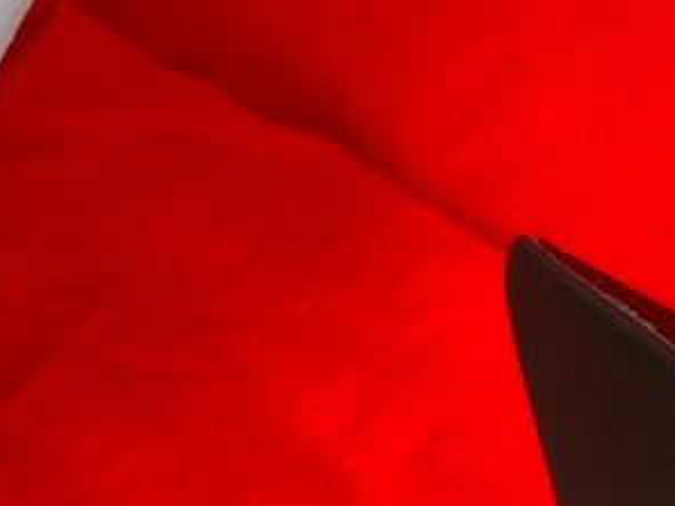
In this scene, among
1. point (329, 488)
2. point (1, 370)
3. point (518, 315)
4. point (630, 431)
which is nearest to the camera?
point (630, 431)

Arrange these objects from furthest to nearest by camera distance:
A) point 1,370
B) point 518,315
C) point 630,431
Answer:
point 1,370
point 518,315
point 630,431

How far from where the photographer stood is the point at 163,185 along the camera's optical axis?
0.177m

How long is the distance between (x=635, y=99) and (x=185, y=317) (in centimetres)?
11.2

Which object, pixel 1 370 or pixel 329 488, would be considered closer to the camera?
pixel 1 370

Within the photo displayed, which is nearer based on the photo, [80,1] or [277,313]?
[80,1]

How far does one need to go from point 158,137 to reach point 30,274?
0.037 meters

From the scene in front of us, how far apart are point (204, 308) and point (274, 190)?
0.029 m

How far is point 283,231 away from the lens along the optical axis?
0.615 feet

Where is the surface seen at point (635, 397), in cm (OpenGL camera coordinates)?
(3.3, -1.6, -10.6)

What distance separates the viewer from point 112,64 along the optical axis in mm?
167

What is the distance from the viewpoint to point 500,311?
0.686ft

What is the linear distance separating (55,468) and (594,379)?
0.378 ft

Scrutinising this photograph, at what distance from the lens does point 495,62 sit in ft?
0.637

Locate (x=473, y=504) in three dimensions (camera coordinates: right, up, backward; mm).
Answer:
(31, -58, -220)

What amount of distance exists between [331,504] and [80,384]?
0.210 feet

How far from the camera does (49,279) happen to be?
174 mm

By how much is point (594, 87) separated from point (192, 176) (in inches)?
3.64

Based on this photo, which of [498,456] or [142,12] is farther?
[498,456]

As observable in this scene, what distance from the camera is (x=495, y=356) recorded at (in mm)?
212

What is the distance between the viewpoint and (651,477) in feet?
0.340

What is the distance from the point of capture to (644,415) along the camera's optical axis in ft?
0.341

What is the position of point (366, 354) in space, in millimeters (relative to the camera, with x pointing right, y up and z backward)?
(6, -22, -201)
